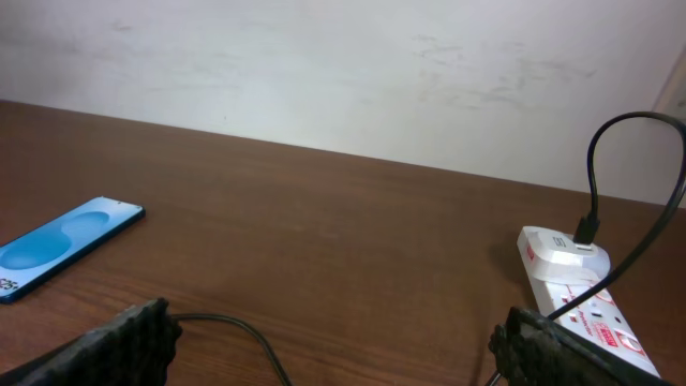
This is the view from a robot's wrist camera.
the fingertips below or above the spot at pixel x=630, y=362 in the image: Above
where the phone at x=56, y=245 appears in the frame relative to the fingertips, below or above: Above
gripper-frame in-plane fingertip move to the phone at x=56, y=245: Left: 29.1 centimetres, down: 12.4 centimetres
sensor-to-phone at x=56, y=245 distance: 35.1 centimetres
